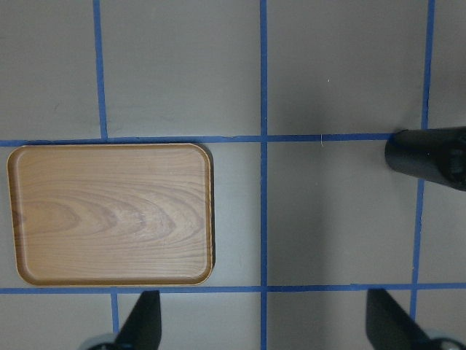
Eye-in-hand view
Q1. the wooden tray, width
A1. 31.1 cm

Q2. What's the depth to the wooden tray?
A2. 52.6 cm

